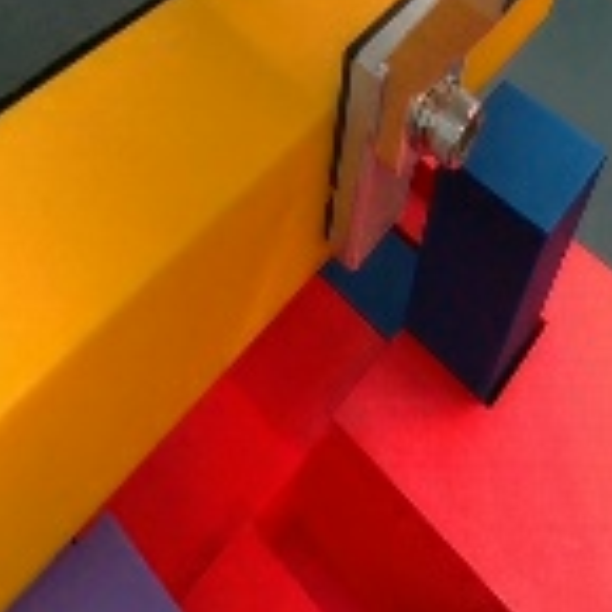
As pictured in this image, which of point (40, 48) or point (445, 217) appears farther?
point (40, 48)

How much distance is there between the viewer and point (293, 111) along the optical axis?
0.367ft

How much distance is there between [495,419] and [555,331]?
0.033m

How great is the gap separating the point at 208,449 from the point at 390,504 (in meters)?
0.053

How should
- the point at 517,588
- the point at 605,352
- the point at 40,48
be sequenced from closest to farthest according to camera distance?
the point at 517,588, the point at 605,352, the point at 40,48

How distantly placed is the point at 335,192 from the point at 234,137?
0.085ft

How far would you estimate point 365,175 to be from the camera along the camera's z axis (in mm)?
120

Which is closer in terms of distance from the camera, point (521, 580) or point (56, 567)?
point (56, 567)

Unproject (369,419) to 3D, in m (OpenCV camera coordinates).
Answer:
(0.018, 0.024, 0.192)

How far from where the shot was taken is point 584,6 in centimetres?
39.8

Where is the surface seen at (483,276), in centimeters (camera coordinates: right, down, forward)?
(4.5, -0.6, 17.5)

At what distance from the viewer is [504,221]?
161 millimetres

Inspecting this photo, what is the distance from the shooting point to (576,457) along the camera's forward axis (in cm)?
19.2

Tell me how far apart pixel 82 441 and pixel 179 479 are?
0.310 ft

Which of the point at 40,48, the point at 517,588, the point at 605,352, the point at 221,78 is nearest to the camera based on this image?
the point at 221,78

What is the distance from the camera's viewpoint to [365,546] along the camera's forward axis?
0.209 metres

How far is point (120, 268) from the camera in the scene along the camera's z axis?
93mm

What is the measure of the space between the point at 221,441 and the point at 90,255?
0.110 meters

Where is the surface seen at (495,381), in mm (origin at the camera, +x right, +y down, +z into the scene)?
(57, 17, 205)

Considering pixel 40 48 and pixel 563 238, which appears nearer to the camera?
pixel 563 238

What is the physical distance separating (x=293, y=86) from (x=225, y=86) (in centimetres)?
1.2

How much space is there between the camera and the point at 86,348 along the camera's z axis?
88 millimetres

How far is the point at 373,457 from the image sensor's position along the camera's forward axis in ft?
0.614
